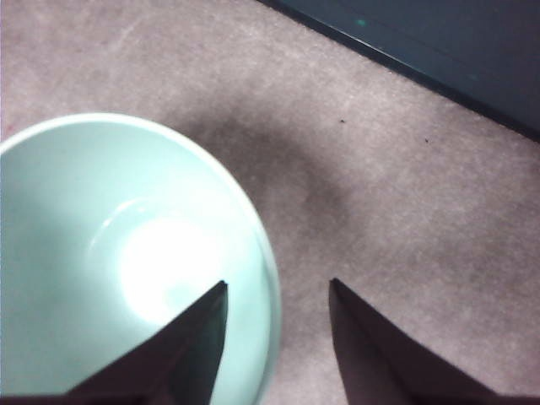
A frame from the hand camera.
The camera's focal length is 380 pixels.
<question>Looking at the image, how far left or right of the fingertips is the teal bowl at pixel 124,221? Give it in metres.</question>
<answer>Just about 0.065 metres left.</answer>
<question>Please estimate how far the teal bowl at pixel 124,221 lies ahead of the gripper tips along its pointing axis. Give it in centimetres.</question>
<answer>Close to 4.4 centimetres.</answer>
